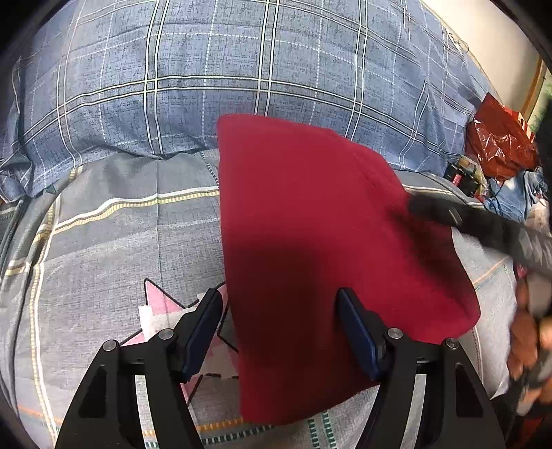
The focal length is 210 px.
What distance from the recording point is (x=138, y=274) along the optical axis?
148mm

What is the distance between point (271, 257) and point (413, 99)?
36.8 cm

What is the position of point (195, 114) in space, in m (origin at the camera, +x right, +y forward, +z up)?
(-0.106, 0.235, 0.156)

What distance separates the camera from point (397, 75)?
22.9cm

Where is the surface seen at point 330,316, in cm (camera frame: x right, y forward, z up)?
(3.1, 11.6, -4.7)

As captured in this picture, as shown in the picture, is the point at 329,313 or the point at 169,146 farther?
the point at 169,146

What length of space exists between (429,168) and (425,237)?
1.163 feet

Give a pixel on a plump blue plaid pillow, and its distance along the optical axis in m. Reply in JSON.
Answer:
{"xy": [214, 79], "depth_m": 0.210}

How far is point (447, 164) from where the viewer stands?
40.9cm

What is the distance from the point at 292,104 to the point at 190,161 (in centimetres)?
15.4

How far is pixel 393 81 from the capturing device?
234 mm

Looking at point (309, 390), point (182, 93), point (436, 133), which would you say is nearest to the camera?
point (309, 390)

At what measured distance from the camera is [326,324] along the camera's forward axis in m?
0.113

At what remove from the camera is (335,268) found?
0.439 ft

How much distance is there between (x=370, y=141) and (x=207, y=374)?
0.365 m

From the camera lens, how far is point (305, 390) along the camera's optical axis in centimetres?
9.4

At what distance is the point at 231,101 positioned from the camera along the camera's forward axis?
0.238m

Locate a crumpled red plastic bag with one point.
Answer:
[500,145]

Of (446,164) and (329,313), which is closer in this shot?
(329,313)

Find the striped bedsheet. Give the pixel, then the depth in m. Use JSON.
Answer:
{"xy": [104, 242], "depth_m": 0.156}
